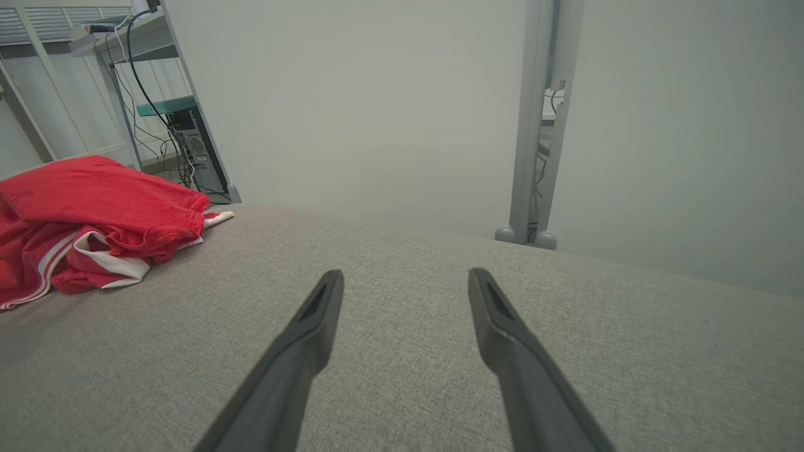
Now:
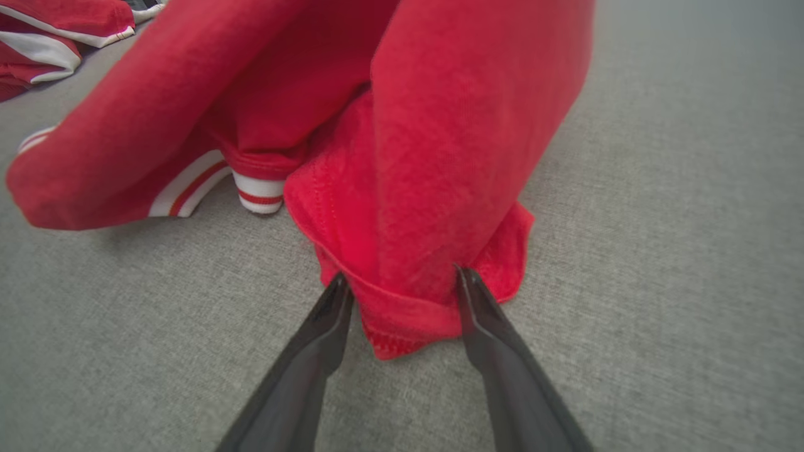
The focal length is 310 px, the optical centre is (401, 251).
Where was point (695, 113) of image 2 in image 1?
[671, 413]
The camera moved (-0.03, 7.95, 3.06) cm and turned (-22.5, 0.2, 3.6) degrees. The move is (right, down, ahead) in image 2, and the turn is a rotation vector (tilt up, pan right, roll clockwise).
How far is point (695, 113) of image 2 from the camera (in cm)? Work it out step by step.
Same point in image 1: (671, 413)
Lens distortion: too large to triangulate
Estimated depth ≈ 14.8 cm
